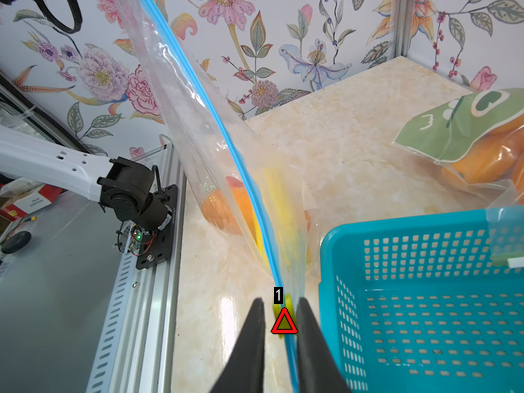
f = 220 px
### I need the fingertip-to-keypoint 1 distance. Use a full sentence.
Distance from the claw tips to keypoint 1 is estimated at 11 millimeters.

